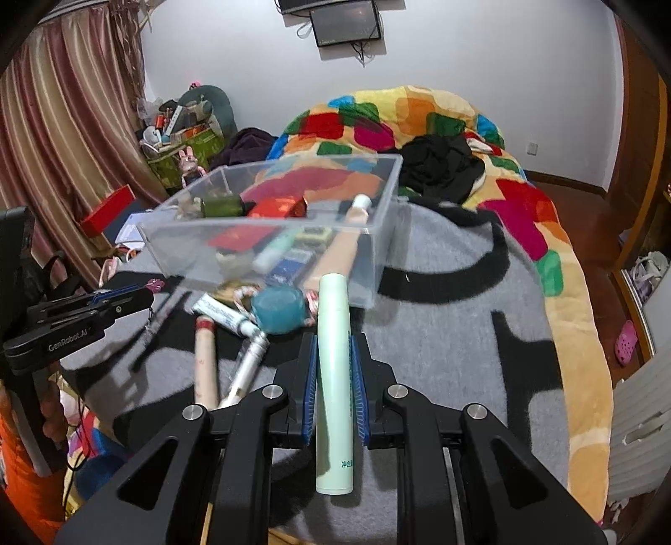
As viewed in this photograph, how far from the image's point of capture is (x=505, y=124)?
123.1cm

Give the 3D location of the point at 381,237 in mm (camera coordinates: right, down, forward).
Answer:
(35, -28, 171)

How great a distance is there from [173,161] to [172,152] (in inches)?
3.00

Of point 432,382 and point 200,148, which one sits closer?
point 432,382

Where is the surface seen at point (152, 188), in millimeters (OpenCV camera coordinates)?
(-1327, -679, 1535)

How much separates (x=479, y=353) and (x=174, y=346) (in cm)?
23.7

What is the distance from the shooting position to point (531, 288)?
177 millimetres

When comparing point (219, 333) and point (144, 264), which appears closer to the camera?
point (219, 333)

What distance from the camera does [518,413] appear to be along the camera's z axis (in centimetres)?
11.0

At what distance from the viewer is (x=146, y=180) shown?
147.1cm

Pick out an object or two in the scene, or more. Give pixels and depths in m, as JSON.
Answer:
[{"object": "pale green tube", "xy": [334, 377], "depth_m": 0.102}, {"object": "colourful quilt", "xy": [420, 122], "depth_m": 0.716}]

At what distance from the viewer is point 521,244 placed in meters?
0.38

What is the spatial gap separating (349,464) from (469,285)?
0.17 meters

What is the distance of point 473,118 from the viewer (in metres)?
0.69

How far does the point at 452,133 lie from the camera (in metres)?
0.70

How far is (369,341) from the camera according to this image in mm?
173

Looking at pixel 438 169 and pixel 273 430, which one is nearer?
pixel 273 430

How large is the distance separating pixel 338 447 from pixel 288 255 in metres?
0.13
